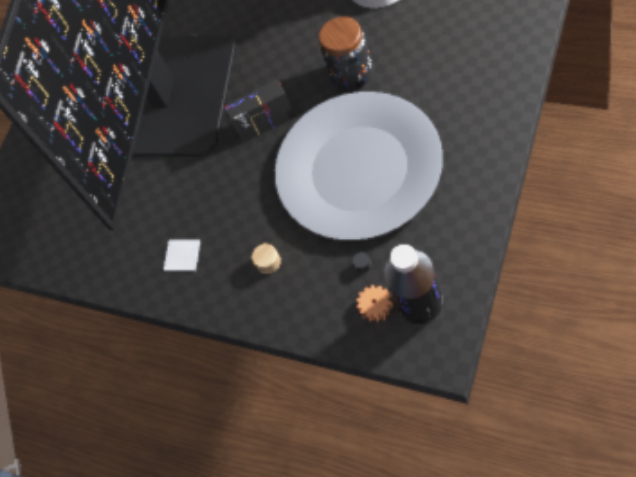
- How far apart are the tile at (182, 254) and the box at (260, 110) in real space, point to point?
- Approximately 0.23 m.
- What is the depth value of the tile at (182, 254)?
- Approximately 1.43 m.
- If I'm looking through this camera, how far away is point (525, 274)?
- Approximately 2.26 m.
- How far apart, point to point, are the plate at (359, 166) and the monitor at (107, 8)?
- Approximately 0.41 m.
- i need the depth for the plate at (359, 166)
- Approximately 1.43 m.
